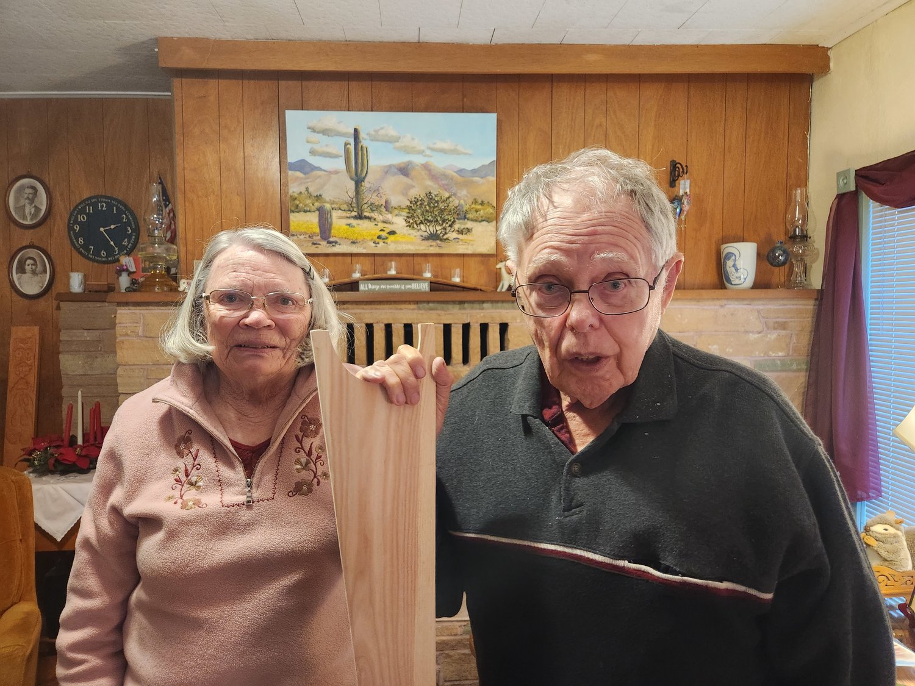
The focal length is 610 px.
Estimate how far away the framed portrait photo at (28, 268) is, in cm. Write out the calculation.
Opposite edges: (31, 244), (31, 298)
Actual size ≈ 28.5 cm
Size in the image = 298 - 244 = 54 px
Depth = focal length · actual size / size in the image = 610 · 28.5 / 54 = 321.9 cm
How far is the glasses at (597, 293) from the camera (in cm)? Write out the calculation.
Opposite edges: (517, 305), (656, 287)
Actual size ≈ 14.8 cm
Size in the image = √((656 - 517)² + (305 - 287)²) = 140 px
Depth = focal length · actual size / size in the image = 610 · 14.8 / 140 = 64.5 cm
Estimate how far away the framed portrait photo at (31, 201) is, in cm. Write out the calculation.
Opposite edges: (28, 174), (28, 229)
Actual size ≈ 28.2 cm
Size in the image = 229 - 174 = 55 px
Depth = focal length · actual size / size in the image = 610 · 28.2 / 55 = 312.8 cm
